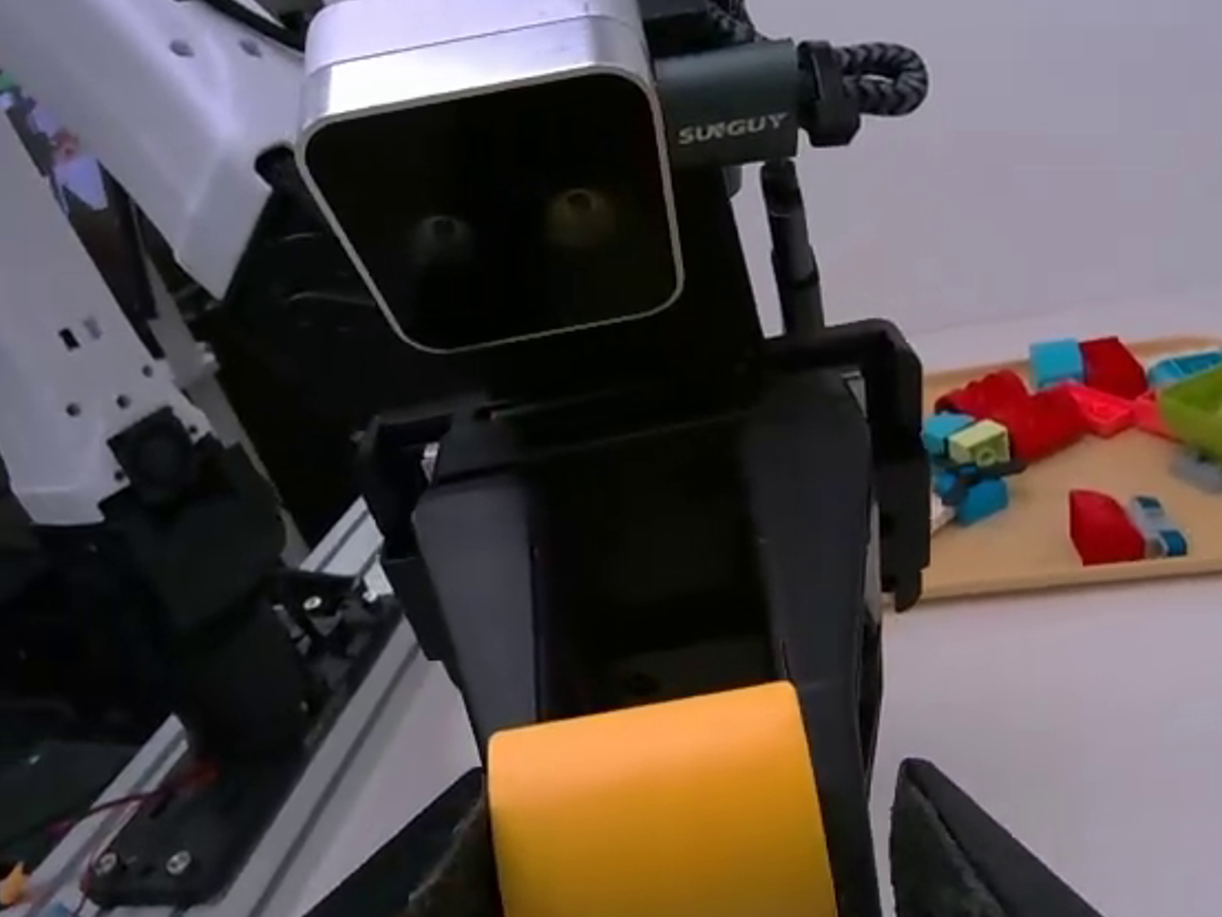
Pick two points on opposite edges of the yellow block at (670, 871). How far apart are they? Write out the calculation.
Physical size ≈ 3.1 cm
Endpoints: (505, 901), (822, 845)
Apparent size = √((822 − 505)² + (901 − 845)²) = 322 px
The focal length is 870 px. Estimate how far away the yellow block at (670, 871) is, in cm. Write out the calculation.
Depth = focal length × physical size ÷ apparent size = 870 × 3.1 ÷ 322 = 8.4 cm
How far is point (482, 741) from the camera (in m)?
0.113
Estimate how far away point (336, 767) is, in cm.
45.1
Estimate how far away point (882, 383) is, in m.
0.158
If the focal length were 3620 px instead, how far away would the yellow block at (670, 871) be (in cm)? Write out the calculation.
Depth = focal length × physical size ÷ apparent size = 3620 × 3.1 ÷ 322 = 34.9 cm
